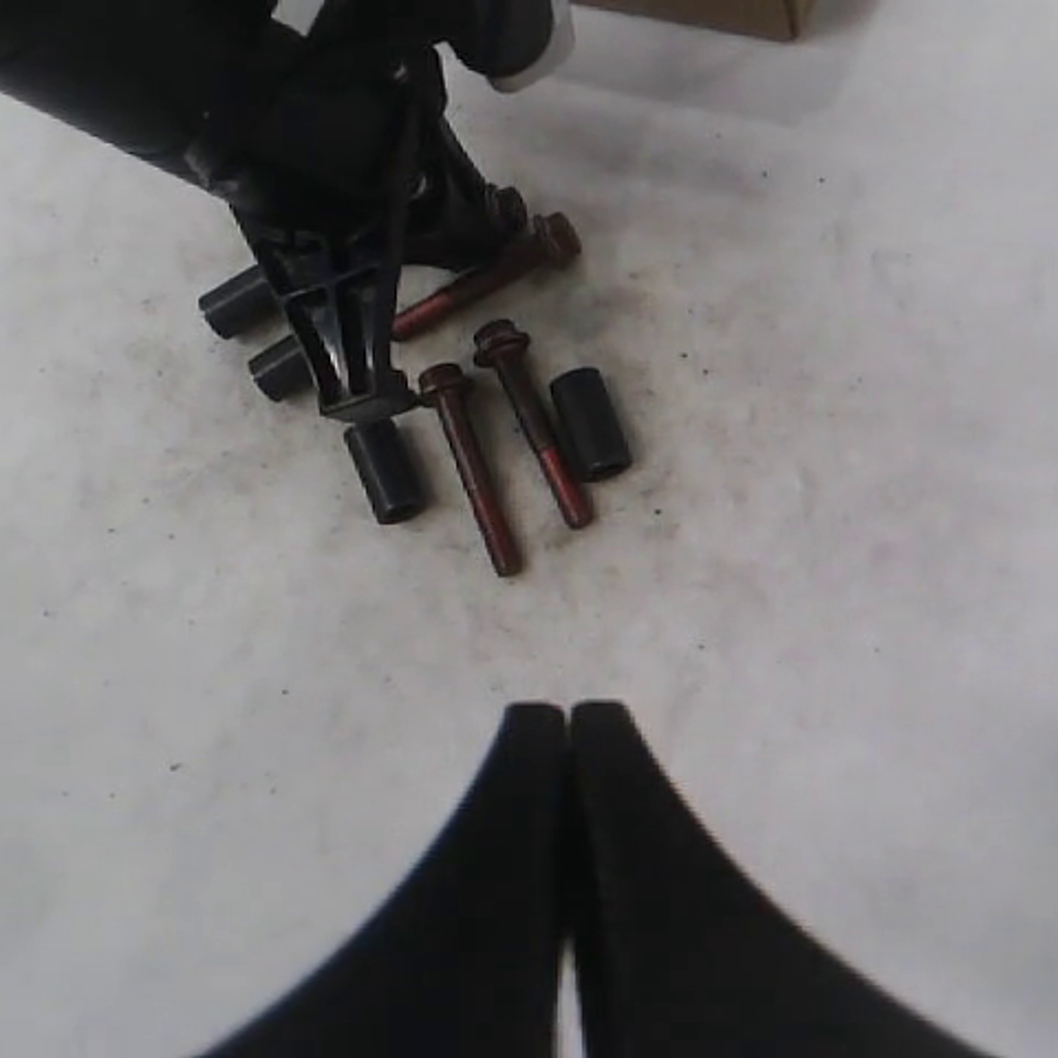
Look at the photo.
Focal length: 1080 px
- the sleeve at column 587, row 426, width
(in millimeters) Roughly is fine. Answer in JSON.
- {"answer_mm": 18}
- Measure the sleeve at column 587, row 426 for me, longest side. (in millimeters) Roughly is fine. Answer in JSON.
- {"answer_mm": 37}
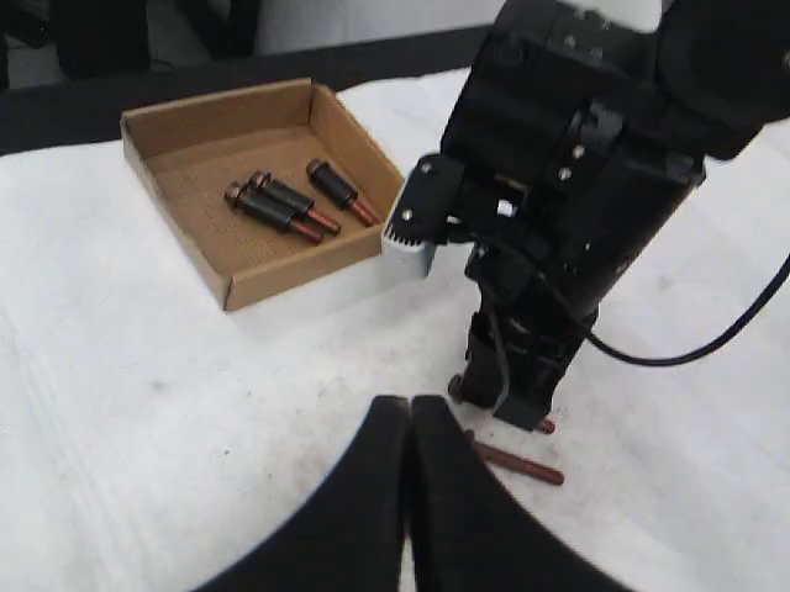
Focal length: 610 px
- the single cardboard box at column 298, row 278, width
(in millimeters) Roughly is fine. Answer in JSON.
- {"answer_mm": 167}
